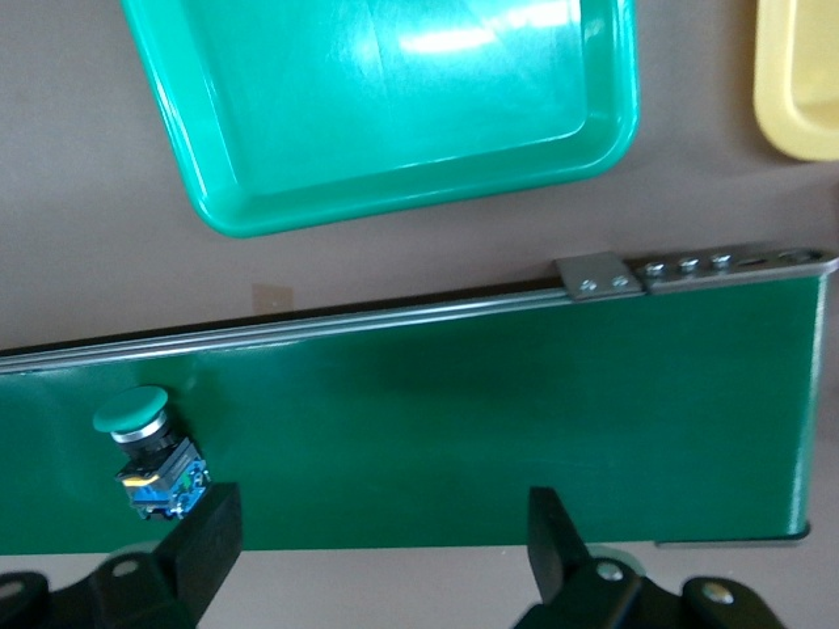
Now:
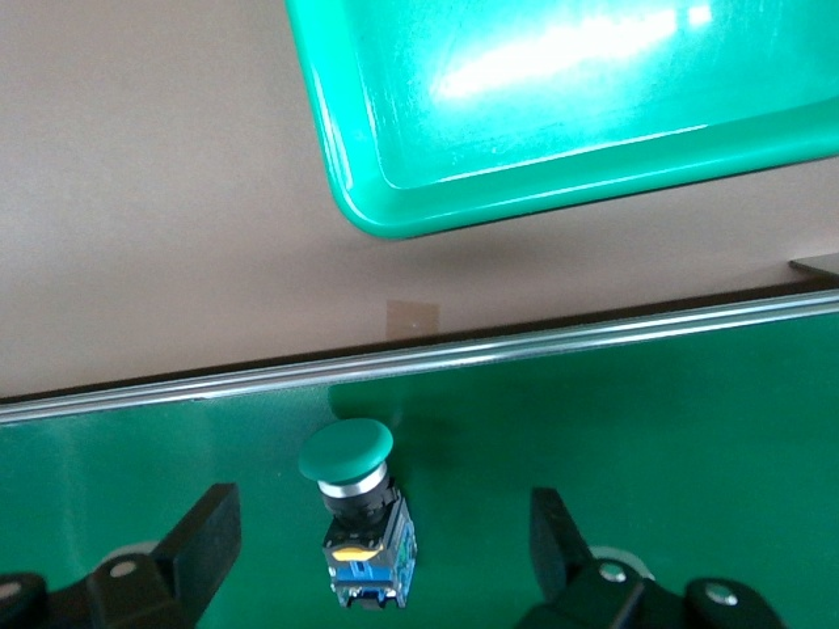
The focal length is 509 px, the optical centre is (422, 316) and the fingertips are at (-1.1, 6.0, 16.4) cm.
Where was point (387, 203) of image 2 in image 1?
[235, 210]
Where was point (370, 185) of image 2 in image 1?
[221, 194]
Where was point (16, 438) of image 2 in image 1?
out of view
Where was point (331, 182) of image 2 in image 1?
[187, 192]
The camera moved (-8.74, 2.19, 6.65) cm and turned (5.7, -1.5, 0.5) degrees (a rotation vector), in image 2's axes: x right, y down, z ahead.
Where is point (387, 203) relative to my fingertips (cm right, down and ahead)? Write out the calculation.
Same point in image 1: (235, 210)
Lens distortion: small
With the camera's turn undone = (235, 210) rotated by (-5.7, 1.5, -0.5) degrees = (252, 264)
Disparity in x = 252 - 387 = -135 px
Pixels from centre = 252 - 422 = -170 px
Depth = (focal length * move right - pixels from centre * move ahead) / disparity = (509 * (-8.74) - (-170) * 6.65) / (-135) = (-4448.66 - (-1130.5)) / (-135) = -3318.16 / (-135) = 24.6 cm
Right of the camera = (x - centre x) * depth / focal length = (387 - 422) * 24.6 / 509 = -1.7 cm
Down from the camera = (y - centre y) * depth / focal length = (203 - 316) * 24.6 / 509 = -5.5 cm
Offset = (right, down, depth) - fingertips = (-1.7, -5.5, 24.6) - (-1.1, 6.0, 16.4) = (-0.6, -11.5, 8.2) cm
Between the fingers? no
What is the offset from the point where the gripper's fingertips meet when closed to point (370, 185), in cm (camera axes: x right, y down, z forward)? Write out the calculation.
Same point in image 1: (221, 194)
Lens distortion: small
With the camera's turn undone = (221, 194) rotated by (-5.7, 1.5, -0.5) degrees = (239, 249)
Disparity in x = 239 - 370 = -131 px
Pixels from centre = 239 - 422 = -183 px
Depth = (focal length * move right - pixels from centre * move ahead) / disparity = (509 * (-8.74) - (-183) * 6.65) / (-131) = (-4448.66 - (-1216.95)) / (-131) = -3231.71 / (-131) = 24.7 cm
Right of the camera = (x - centre x) * depth / focal length = (370 - 422) * 24.7 / 509 = -2.5 cm
Down from the camera = (y - centre y) * depth / focal length = (185 - 316) * 24.7 / 509 = -6.4 cm
Offset = (right, down, depth) - fingertips = (-2.5, -6.4, 24.7) - (-1.1, 6.0, 16.4) = (-1.4, -12.4, 8.3) cm
Between the fingers? no
